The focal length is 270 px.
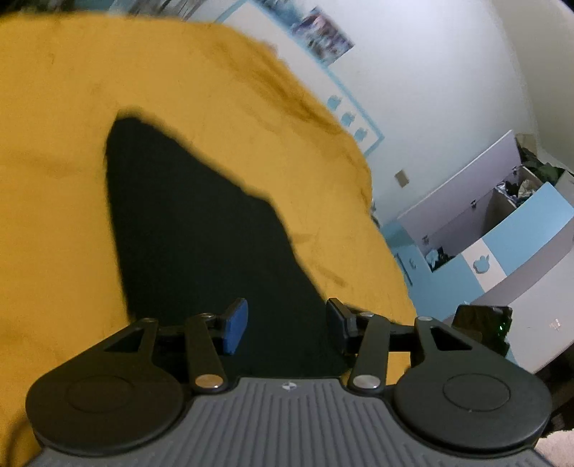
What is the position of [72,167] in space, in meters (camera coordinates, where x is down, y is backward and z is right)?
(-0.066, -0.184, -0.203)

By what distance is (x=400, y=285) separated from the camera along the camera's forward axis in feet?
3.444

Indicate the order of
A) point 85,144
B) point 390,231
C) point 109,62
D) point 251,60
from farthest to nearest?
1. point 390,231
2. point 251,60
3. point 109,62
4. point 85,144

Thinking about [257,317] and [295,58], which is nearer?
[257,317]

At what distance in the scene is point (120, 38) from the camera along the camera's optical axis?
393 millimetres

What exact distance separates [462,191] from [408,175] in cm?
55.3

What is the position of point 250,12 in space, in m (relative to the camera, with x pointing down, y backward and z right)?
(-1.611, -1.391, -0.275)

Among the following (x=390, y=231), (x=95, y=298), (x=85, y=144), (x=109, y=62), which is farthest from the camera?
(x=390, y=231)

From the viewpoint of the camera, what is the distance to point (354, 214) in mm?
1178

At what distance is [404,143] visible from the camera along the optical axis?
81.32 inches

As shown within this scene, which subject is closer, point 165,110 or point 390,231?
point 165,110

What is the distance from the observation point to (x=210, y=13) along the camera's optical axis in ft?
4.448

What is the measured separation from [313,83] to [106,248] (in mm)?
1980

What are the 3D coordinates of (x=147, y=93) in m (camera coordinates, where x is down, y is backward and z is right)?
(-0.260, -0.383, -0.255)

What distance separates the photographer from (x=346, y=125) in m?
1.945

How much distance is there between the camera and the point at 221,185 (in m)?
0.364

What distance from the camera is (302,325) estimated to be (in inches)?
11.88

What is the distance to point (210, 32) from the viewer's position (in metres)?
1.107

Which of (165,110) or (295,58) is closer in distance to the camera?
(165,110)

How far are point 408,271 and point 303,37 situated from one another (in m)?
2.009

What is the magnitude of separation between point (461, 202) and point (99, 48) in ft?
8.021

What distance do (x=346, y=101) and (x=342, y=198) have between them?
1.117 metres

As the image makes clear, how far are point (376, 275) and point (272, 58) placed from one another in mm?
1417
